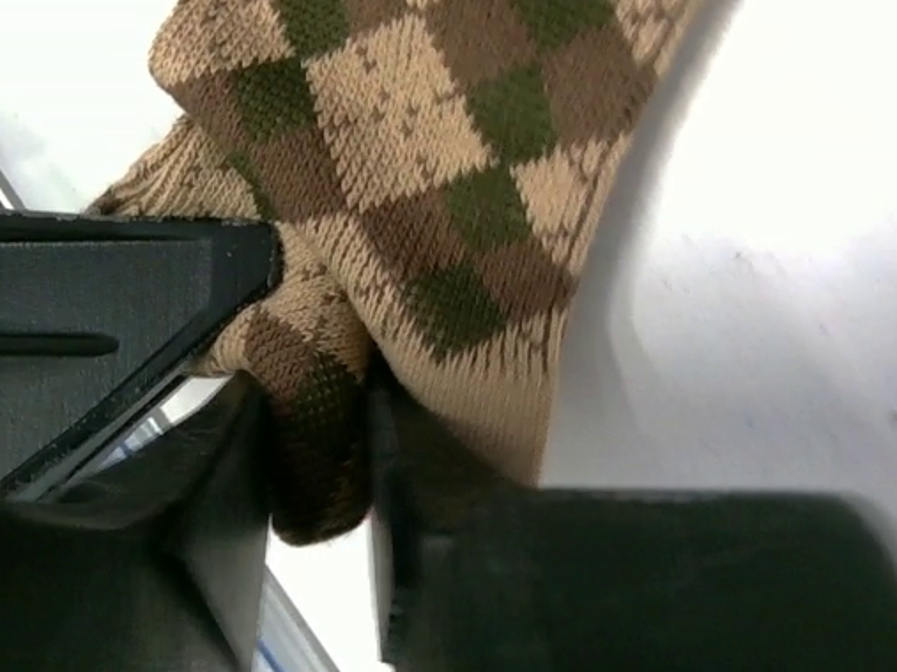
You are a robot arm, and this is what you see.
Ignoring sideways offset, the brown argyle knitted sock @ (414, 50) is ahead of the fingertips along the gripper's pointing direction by 0.010 m.
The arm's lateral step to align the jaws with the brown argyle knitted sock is 0.015 m right.
